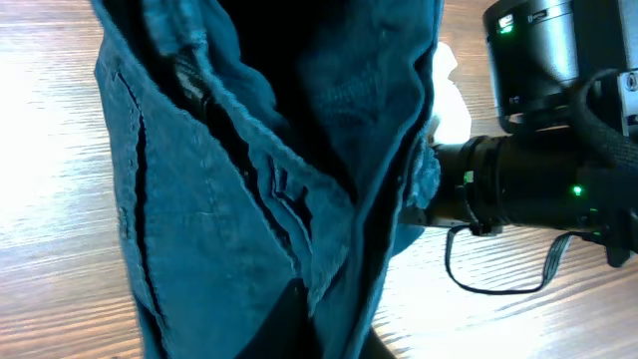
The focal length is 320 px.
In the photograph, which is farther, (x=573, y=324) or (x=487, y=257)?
(x=573, y=324)

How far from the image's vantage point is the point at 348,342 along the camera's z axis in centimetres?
6.0

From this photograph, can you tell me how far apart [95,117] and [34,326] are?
0.182m

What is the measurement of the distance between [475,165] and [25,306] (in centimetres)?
36.3

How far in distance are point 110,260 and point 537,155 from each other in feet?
1.079

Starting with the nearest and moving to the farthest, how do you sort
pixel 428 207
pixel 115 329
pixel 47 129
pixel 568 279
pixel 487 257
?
pixel 428 207 < pixel 47 129 < pixel 115 329 < pixel 487 257 < pixel 568 279

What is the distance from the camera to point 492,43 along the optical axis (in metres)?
0.168

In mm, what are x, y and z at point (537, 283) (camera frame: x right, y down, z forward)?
(294, 140, 432)

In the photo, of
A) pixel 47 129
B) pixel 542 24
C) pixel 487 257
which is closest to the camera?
pixel 542 24

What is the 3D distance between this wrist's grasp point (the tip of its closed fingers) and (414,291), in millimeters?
316

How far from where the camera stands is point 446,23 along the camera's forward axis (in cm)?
36.4

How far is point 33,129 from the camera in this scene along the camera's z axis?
25.9 centimetres

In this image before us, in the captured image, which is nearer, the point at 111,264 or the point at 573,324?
the point at 111,264

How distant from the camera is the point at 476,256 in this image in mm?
398

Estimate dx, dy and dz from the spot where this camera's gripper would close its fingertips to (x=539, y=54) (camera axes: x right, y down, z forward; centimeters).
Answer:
(10.5, -9.3, 5.6)

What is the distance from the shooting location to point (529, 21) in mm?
151

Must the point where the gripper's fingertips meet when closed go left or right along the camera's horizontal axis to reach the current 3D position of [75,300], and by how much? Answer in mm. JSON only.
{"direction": "left", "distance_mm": 209}

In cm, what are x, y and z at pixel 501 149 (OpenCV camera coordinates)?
(10.5, -1.8, 18.5)

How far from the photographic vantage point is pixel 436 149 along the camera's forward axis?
226 millimetres

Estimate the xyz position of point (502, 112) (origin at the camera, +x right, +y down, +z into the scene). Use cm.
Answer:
(9.9, -3.7, 17.4)

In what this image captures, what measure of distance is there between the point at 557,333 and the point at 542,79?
458 mm

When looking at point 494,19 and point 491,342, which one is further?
point 491,342

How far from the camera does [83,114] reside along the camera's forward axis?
268 millimetres

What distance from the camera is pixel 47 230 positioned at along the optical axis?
0.872 ft

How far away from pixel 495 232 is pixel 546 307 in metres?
0.337

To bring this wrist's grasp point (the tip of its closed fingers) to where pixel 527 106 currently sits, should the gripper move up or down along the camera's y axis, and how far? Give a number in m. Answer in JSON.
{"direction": "up", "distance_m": 0.071}

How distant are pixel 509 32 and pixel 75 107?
31.7cm
